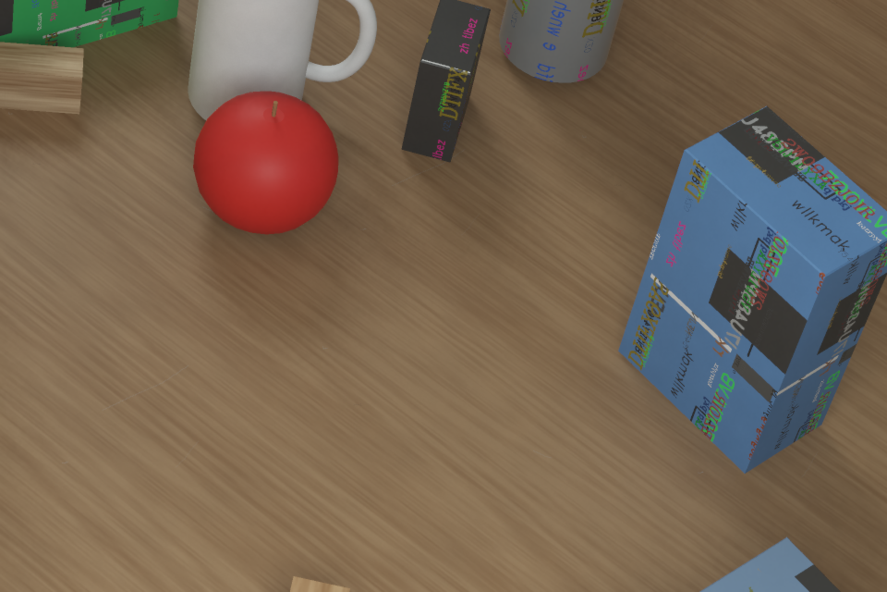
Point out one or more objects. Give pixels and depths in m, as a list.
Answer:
- box [445,79]: 1.507 m

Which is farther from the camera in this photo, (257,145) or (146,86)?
(146,86)

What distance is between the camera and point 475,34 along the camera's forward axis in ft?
4.999

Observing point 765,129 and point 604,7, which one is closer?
point 765,129

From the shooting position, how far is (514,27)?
159.8 cm

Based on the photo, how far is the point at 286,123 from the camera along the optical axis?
1.449 meters

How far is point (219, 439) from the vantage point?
4.561 feet

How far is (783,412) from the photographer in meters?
1.407

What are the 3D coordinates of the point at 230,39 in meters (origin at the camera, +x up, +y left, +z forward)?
(0.147, 0.122, 1.490)

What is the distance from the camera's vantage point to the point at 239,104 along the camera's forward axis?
4.785 ft

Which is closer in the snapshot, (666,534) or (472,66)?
(666,534)

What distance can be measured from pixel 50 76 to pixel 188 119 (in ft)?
0.289

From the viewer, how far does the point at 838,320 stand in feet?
4.488

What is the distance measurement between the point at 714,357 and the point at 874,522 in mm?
129

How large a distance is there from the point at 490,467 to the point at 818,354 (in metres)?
0.187

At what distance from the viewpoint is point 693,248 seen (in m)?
1.385

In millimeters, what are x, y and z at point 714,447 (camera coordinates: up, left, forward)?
(-84, -151, 1443)

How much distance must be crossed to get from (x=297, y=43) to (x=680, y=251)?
0.878ft
